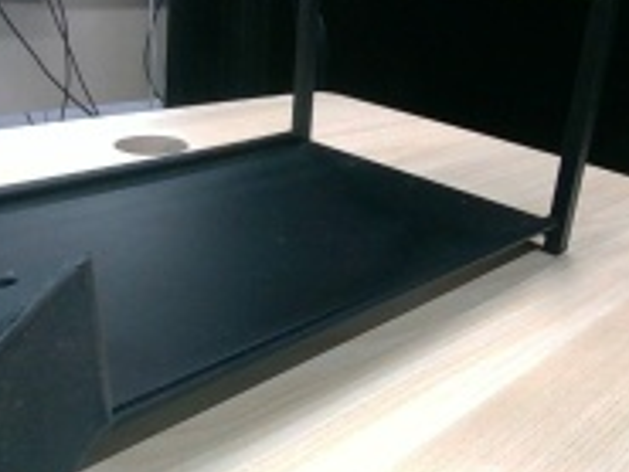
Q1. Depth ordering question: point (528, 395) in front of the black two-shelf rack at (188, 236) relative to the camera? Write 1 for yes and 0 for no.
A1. 1

